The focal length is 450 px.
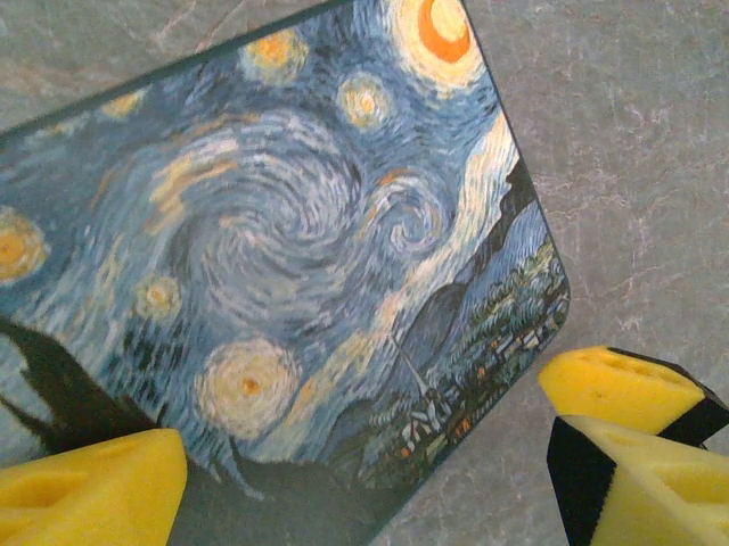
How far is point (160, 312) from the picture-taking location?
0.298ft

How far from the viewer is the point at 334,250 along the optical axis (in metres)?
0.111

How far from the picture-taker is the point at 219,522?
0.330 ft

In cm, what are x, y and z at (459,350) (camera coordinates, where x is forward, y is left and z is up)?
(13.6, -3.1, -2.3)

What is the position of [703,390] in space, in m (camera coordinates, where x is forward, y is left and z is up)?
(0.184, -0.143, -0.049)

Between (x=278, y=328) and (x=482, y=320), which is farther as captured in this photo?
(x=482, y=320)

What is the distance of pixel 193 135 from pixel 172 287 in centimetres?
3.2

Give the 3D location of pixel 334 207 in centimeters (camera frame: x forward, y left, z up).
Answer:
(11.0, 0.6, 1.6)

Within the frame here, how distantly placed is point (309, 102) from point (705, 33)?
42.0 cm

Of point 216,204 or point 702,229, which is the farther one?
point 702,229

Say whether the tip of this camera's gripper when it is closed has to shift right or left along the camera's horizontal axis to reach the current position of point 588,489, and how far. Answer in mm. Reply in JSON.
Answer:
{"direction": "right", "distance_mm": 39}

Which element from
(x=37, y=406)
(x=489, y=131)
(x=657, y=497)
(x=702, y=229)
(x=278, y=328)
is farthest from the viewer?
(x=702, y=229)

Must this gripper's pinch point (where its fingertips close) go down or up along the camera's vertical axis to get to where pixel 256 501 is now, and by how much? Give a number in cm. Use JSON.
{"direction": "down", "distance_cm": 1.9}

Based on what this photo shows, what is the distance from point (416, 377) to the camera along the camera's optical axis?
0.128 metres

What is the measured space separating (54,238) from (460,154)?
103 mm

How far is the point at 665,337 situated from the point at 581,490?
338 mm

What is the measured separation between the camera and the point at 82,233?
8.3 centimetres

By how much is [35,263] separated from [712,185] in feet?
1.563

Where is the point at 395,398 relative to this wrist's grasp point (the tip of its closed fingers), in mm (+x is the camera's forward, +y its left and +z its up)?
(31, -9, 0)

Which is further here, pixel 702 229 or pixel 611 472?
pixel 702 229

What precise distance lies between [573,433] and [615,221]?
274 millimetres

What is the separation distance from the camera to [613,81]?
30.1 centimetres

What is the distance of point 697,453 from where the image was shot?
72 millimetres

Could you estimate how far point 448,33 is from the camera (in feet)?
0.419

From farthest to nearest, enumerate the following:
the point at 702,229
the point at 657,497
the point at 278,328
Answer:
the point at 702,229
the point at 278,328
the point at 657,497

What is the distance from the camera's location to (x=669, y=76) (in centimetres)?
33.8

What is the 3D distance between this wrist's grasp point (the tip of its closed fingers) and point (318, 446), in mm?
24
